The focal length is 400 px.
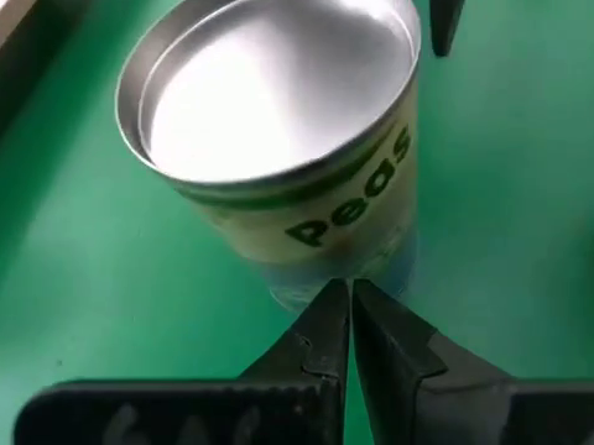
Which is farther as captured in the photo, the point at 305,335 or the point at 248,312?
the point at 248,312

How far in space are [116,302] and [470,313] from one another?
0.517 ft

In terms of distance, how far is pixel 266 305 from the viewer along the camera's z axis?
0.174m

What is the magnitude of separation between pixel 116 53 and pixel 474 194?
256 millimetres

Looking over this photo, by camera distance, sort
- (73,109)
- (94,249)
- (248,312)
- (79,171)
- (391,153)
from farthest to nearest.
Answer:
(73,109), (79,171), (94,249), (248,312), (391,153)

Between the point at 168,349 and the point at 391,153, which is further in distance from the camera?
the point at 168,349

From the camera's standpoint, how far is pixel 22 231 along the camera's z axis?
0.747ft

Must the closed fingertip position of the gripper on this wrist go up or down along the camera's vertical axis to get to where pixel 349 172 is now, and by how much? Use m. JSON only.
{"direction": "up", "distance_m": 0.031}

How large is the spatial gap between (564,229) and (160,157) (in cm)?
15.5

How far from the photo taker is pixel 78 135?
25.5 cm

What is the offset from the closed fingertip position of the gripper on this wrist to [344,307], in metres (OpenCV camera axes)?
(-0.004, -0.002, -0.023)

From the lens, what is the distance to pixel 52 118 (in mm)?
269

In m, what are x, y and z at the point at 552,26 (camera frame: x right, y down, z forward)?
(0.137, -0.105, 0.208)

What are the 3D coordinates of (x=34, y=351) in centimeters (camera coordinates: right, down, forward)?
(-12.3, 6.1, 19.0)

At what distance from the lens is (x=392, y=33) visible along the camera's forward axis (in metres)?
0.091

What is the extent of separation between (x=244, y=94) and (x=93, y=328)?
14.7 cm

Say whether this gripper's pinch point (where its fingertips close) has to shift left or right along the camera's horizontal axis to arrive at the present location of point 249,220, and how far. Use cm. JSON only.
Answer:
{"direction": "left", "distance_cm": 2.6}

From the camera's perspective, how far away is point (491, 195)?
0.172m

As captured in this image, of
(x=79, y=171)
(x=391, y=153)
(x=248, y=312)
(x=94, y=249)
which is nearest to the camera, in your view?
(x=391, y=153)

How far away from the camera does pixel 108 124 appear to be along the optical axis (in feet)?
0.831

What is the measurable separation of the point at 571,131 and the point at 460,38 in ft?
0.266

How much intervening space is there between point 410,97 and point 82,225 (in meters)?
0.195

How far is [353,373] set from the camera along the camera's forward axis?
0.304ft

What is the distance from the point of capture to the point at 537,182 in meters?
0.169

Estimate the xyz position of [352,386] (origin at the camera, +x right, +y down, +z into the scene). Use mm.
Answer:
(21, 63, 151)

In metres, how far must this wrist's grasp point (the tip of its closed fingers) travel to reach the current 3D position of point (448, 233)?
0.080

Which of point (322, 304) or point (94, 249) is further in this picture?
point (94, 249)
